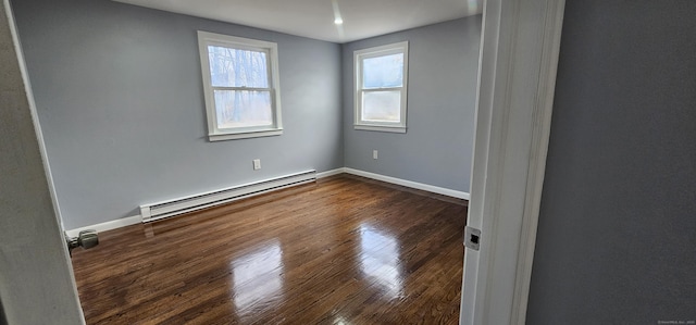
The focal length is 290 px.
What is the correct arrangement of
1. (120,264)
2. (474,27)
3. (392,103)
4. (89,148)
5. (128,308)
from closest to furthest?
(128,308) < (120,264) < (89,148) < (474,27) < (392,103)

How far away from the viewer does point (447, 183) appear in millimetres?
3781

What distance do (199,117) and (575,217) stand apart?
351 centimetres

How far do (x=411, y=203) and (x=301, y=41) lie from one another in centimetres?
268

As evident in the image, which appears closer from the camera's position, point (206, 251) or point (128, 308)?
point (128, 308)

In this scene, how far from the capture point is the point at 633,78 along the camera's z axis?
1.64ft

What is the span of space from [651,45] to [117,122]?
3555mm

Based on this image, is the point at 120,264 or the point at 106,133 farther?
the point at 106,133

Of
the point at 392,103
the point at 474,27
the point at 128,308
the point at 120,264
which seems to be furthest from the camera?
the point at 392,103

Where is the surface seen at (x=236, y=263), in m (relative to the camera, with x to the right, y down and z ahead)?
(-0.86, 0.78, 2.25)

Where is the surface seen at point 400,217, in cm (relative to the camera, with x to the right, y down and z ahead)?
(56, 59, 311)

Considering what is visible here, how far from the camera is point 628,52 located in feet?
1.64

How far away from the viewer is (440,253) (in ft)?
7.74

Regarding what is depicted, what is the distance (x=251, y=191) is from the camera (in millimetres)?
3842

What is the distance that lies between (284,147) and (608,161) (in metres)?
3.89

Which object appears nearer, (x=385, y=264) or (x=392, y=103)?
(x=385, y=264)

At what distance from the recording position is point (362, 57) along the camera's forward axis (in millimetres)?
4434

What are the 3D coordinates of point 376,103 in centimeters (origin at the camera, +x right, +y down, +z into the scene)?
(44, -89, 445)

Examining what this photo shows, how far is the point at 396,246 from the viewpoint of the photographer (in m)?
2.50

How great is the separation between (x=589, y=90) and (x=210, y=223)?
10.4ft

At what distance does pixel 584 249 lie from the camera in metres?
0.59

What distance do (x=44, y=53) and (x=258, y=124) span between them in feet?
6.66

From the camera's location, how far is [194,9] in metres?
2.88
